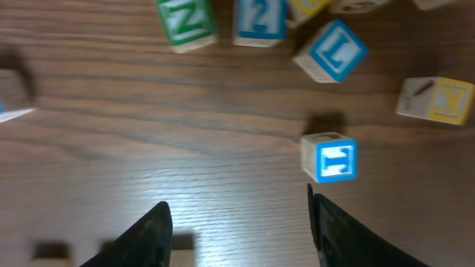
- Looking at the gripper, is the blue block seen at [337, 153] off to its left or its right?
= right
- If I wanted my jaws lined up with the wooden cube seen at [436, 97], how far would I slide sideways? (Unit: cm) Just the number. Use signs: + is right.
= 14.3
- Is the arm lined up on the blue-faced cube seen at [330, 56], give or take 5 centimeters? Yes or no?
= no
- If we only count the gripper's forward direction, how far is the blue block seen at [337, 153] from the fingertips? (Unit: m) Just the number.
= 0.079
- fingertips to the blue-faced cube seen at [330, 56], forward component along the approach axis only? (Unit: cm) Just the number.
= 9.3
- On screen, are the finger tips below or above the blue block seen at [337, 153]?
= below
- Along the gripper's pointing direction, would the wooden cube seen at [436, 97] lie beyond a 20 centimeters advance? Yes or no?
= no
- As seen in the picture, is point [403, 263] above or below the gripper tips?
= below
